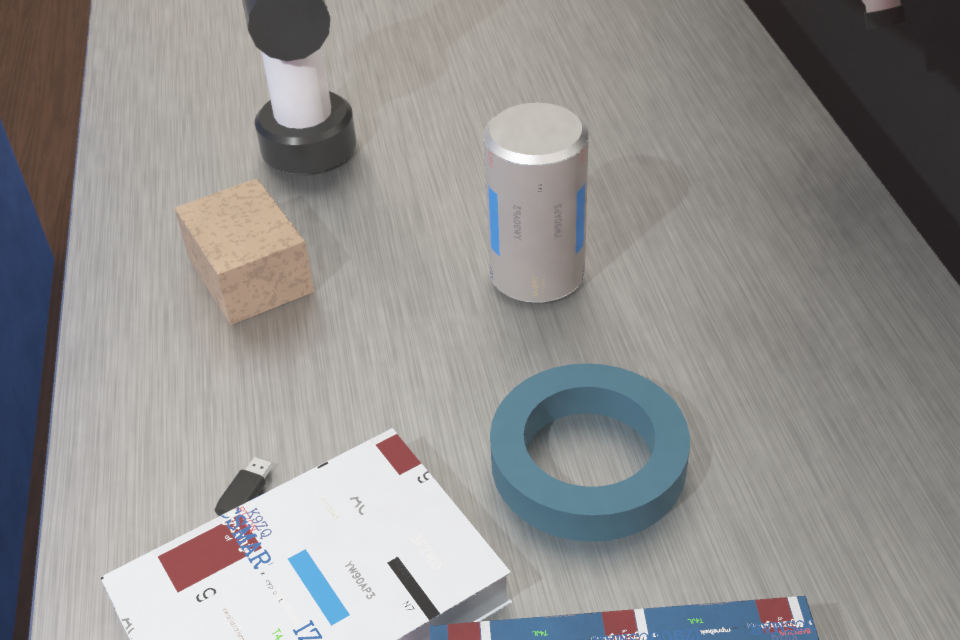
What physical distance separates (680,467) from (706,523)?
0.114ft

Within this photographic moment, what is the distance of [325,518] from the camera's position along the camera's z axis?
0.631m

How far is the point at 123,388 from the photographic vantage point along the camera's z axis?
0.748 m

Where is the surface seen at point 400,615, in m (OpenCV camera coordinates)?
(-0.040, 0.149, 0.585)

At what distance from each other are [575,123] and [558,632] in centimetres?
32.1

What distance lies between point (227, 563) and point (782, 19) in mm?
1071

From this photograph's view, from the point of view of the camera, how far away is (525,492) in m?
0.644

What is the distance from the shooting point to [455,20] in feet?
3.527

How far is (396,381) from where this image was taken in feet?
2.437

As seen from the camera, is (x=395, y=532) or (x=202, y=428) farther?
(x=202, y=428)

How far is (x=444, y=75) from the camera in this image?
1.007 m

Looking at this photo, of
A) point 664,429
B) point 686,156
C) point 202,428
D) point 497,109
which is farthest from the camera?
point 497,109

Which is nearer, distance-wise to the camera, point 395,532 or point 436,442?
point 395,532

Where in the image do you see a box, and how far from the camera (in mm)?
[245, 250], 771 mm

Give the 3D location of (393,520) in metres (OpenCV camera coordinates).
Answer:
(-0.047, 0.108, 0.628)

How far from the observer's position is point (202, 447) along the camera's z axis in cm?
70.9

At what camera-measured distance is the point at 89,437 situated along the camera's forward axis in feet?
2.359

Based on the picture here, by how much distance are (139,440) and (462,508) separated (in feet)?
0.682
